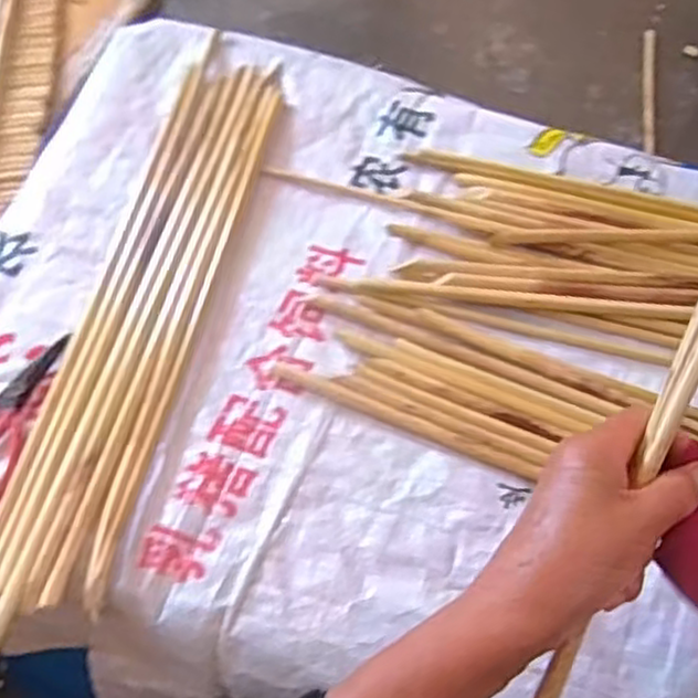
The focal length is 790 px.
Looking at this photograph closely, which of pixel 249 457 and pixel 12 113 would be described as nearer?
pixel 249 457

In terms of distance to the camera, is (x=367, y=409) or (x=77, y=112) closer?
(x=367, y=409)

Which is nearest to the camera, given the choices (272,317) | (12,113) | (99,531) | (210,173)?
(99,531)

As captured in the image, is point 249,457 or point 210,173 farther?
point 210,173

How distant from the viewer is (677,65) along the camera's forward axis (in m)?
1.055

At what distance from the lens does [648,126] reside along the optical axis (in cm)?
101.0

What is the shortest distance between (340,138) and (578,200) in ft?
0.637

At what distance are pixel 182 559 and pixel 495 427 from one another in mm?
214

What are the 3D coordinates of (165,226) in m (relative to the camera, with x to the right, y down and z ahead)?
(-0.126, -0.083, 0.624)

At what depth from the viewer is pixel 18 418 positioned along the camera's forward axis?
559 millimetres

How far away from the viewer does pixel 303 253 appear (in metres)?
0.612

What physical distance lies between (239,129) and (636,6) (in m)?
0.740

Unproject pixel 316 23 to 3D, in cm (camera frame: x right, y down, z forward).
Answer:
(-3.0, -42.8, 116.3)

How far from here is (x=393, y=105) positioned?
66.9 centimetres

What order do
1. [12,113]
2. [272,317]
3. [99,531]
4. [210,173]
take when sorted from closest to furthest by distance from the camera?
[99,531]
[272,317]
[210,173]
[12,113]

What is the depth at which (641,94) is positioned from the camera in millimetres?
1040

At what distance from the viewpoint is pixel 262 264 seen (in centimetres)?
60.9

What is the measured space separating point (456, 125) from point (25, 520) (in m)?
0.422

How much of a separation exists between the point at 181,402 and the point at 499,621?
32.7cm

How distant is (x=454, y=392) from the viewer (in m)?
0.530

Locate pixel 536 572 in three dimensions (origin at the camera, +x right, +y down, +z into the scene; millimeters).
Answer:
(72, 85, 284)

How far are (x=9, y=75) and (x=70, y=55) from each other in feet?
0.179

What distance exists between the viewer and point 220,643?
475 millimetres
